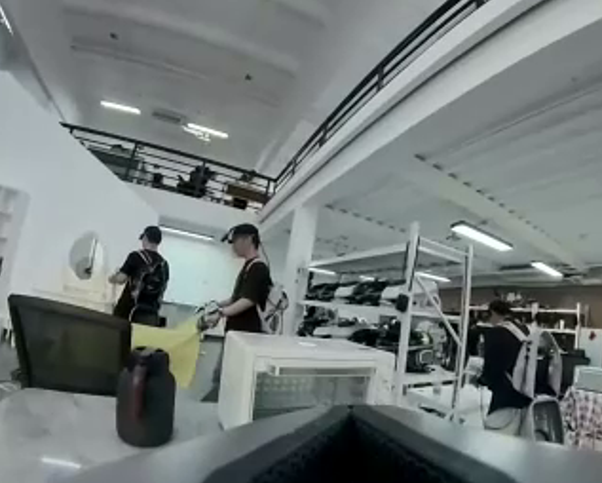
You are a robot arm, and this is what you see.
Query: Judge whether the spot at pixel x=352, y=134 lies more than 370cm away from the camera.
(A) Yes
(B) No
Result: (B)
